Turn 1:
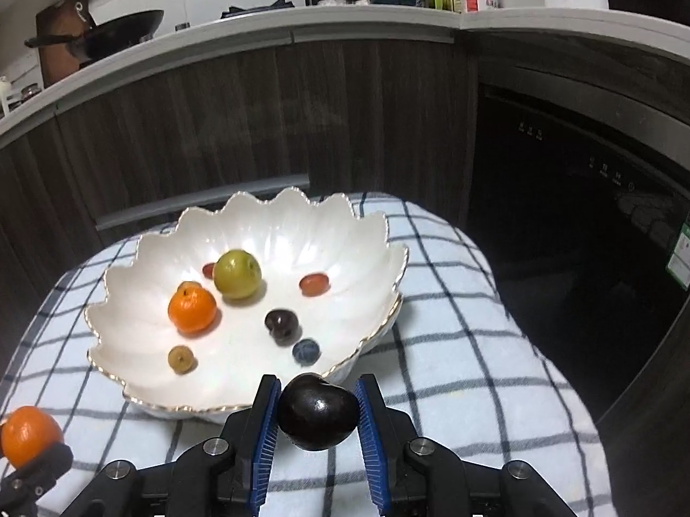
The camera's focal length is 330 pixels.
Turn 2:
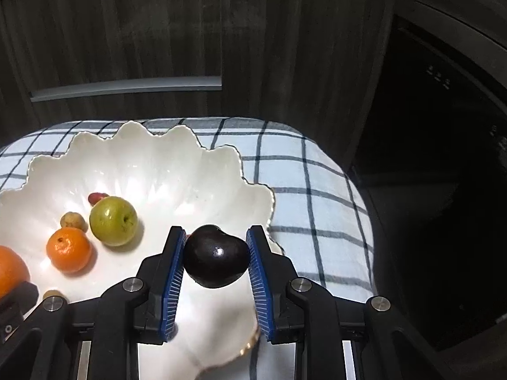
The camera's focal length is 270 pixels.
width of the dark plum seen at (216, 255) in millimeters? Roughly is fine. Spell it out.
Twenty-eight millimetres
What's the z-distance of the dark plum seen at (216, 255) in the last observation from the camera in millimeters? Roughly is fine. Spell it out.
One hundred four millimetres
